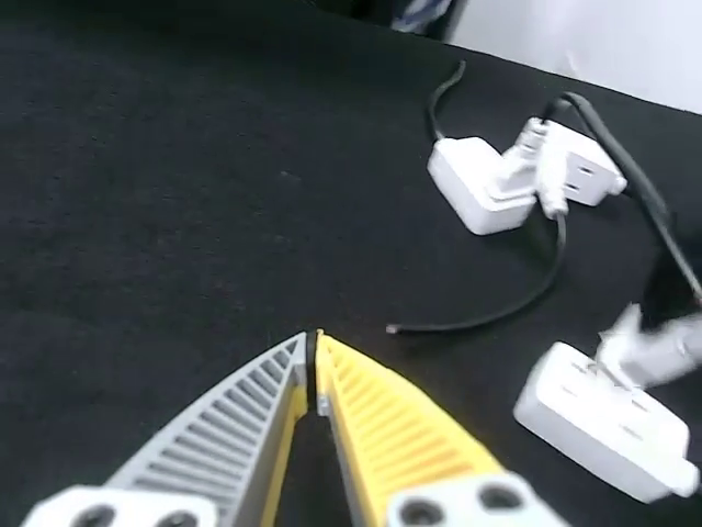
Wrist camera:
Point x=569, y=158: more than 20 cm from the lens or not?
yes
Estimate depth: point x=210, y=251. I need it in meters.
0.191 m
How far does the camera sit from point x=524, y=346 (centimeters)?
20.0 cm
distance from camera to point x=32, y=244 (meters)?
0.175 m
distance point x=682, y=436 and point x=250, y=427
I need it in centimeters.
15.0 cm
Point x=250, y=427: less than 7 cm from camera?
no
